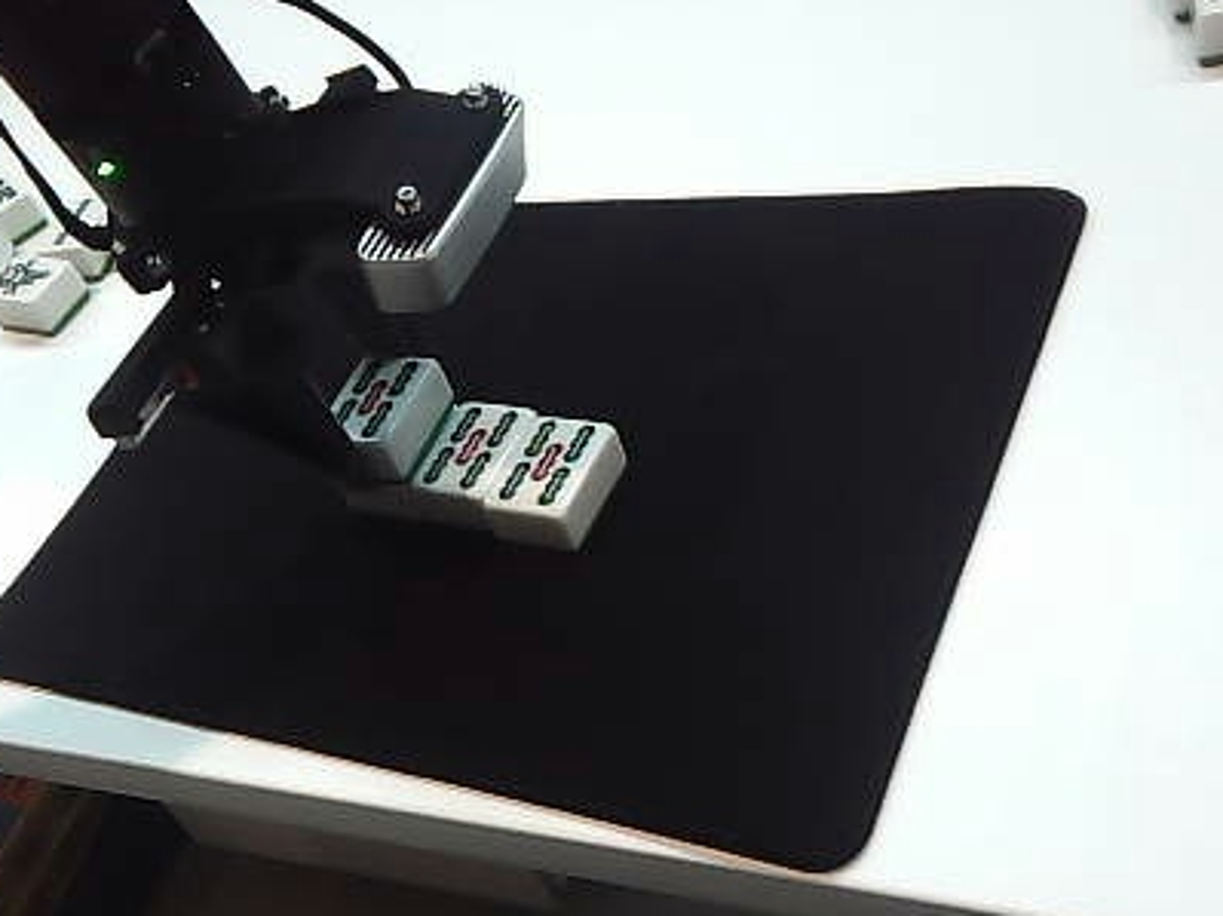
Query: how wide would u say the tile is
Result: 3.6 cm.
